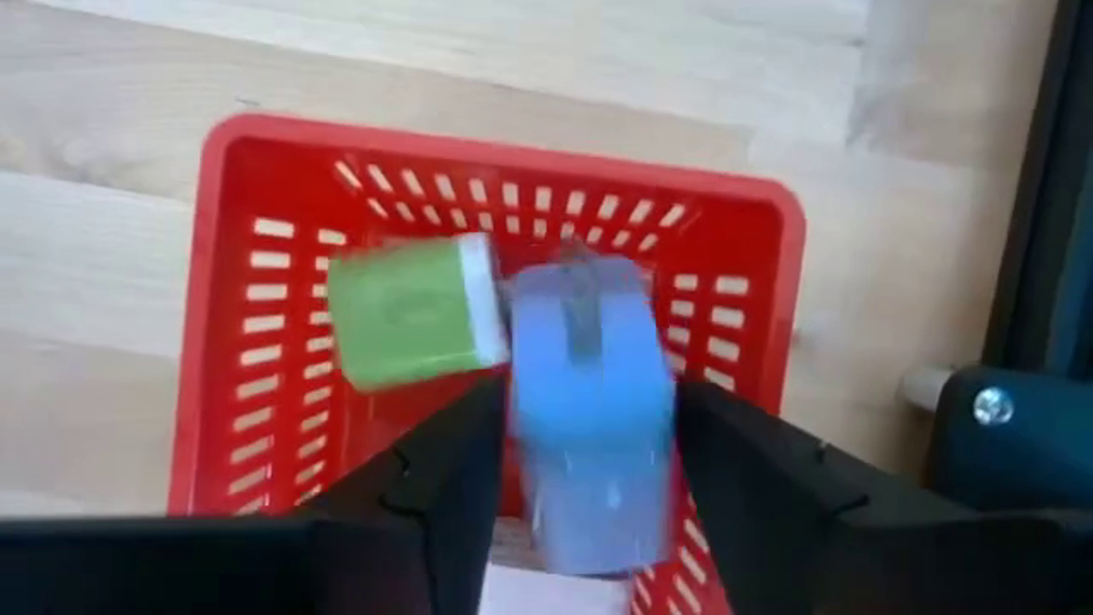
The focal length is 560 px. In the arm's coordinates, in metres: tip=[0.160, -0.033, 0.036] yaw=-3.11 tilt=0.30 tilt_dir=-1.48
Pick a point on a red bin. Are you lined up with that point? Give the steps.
Red bin: pixel (257, 257)
Spot straight below the gripper: (599, 399)
Gap right in the image: about -0.071 m
Gap up in the image: about 0.028 m
Image right, in the arm's axes = (cos(yaw), sin(yaw)) = (cos(-3.11), sin(-3.11)) = (-1.000, -0.032)
Image up, in the arm's axes = (-sin(yaw), cos(yaw)) = (0.032, -1.000)
Move = gap right * image right + gap up * image up = -0.071 * (-1.000, -0.032) + 0.028 * (0.032, -1.000) = (0.072, -0.026) m
New position = tip + move = (0.160, -0.033) + (0.072, -0.026) = (0.232, -0.059) m
Length of the move = sqrt(0.072^2 + (-0.026)^2) = 0.077 m
Lined up (within 0.02 m)? 0.077 >= 0.02, so no
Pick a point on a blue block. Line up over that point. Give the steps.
Blue block: pixel (588, 376)
Spot straight below the gripper: (599, 399)
Gap right in the image: about -0.003 m
Gap up in the image: about 0.005 m
Image right, in the arm's axes = (cos(yaw), sin(yaw)) = (cos(-3.11), sin(-3.11)) = (-1.000, -0.032)
Image up, in the arm's axes = (-sin(yaw), cos(yaw)) = (0.032, -1.000)
Move = gap right * image right + gap up * image up = -0.003 * (-1.000, -0.032) + 0.005 * (0.032, -1.000) = (0.003, -0.005) m
New position = tip + move = (0.160, -0.033) + (0.003, -0.005) = (0.163, -0.038) m
Length of the move = sqrt(0.003^2 + (-0.005)^2) = 0.006 m
Lined up before the move (within 0.02 m)? 0.006 < 0.02, so yes
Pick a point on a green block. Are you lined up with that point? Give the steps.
Green block: pixel (410, 311)
Spot straight below the gripper: (599, 399)
Gap right in the image: about -0.041 m
Gap up in the image: about 0.016 m
Image right, in the arm's axes = (cos(yaw), sin(yaw)) = (cos(-3.11), sin(-3.11)) = (-1.000, -0.032)
Image up, in the arm's axes = (-sin(yaw), cos(yaw)) = (0.032, -1.000)
Move = gap right * image right + gap up * image up = -0.041 * (-1.000, -0.032) + 0.016 * (0.032, -1.000) = (0.042, -0.015) m
New position = tip + move = (0.160, -0.033) + (0.042, -0.015) = (0.202, -0.048) m
Length of the move = sqrt(0.042^2 + (-0.015)^2) = 0.045 m
Lined up (within 0.02 m)? 0.045 >= 0.02, so no
